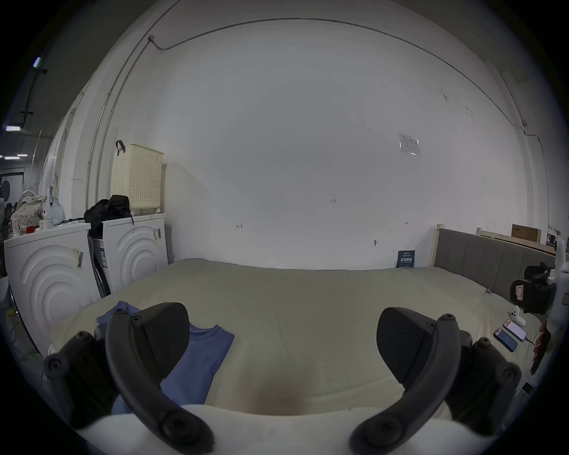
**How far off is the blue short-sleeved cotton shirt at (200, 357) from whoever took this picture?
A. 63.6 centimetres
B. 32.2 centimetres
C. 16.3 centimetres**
B

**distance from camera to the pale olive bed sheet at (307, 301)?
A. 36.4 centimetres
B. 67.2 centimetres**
B

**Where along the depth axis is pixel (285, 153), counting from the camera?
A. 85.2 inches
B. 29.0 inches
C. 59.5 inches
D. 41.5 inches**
D

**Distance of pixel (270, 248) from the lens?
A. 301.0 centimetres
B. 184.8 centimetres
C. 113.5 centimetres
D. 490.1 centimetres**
C

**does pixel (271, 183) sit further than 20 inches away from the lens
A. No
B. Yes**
B

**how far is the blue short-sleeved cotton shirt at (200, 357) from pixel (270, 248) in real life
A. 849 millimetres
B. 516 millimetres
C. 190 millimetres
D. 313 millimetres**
A

